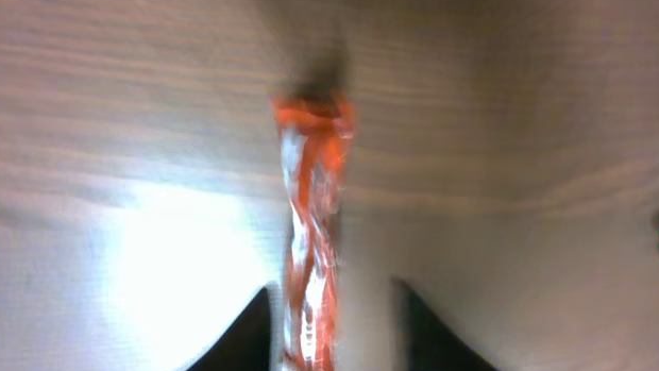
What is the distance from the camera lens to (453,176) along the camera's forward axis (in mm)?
233

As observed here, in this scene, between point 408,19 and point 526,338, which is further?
point 526,338

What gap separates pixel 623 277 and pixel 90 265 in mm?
418

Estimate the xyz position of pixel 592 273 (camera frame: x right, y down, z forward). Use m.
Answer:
(0.227, 0.076, 0.297)

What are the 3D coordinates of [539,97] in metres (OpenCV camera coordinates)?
(0.139, -0.058, 0.227)

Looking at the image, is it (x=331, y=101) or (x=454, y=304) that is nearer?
(x=331, y=101)

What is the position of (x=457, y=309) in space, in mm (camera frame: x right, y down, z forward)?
(102, 99, 275)

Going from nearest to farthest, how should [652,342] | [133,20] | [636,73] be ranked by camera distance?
1. [133,20]
2. [636,73]
3. [652,342]

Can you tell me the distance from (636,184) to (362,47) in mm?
251

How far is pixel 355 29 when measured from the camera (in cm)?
18.7

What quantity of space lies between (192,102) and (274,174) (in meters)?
0.059

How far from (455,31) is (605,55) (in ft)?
0.373

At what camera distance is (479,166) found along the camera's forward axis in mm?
234

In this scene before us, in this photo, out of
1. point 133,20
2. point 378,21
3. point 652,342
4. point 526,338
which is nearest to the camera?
point 133,20

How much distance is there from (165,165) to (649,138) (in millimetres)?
341

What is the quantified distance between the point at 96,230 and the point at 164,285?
5.1 centimetres

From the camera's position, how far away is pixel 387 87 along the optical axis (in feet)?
0.662

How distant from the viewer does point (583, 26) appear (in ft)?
0.711

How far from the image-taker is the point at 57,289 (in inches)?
7.76

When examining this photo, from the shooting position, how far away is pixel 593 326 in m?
0.322

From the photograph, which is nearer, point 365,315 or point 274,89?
point 274,89

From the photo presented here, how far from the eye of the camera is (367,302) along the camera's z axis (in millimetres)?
252

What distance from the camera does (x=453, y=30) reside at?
7.83 inches
